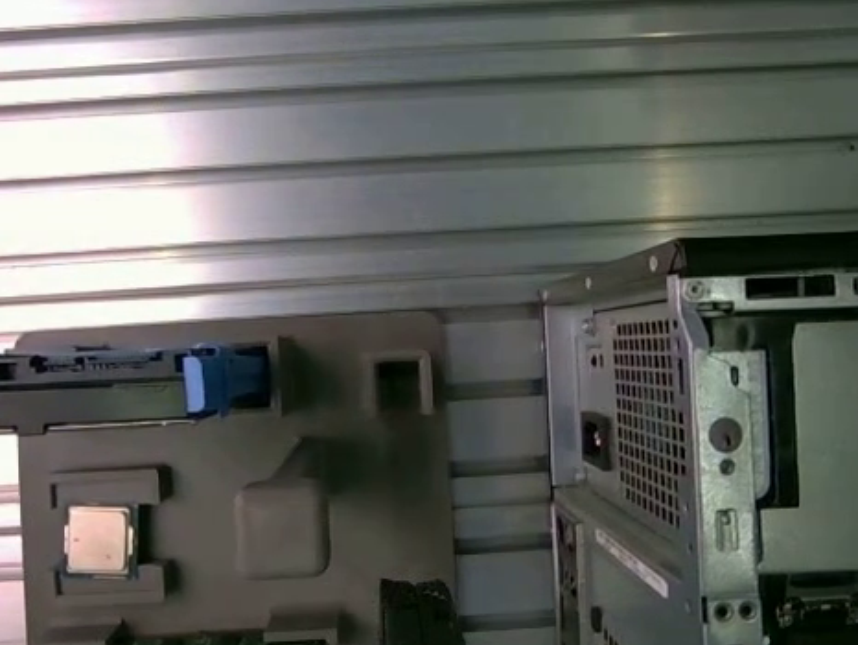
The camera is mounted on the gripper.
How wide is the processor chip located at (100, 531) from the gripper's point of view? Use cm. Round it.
3cm wide.
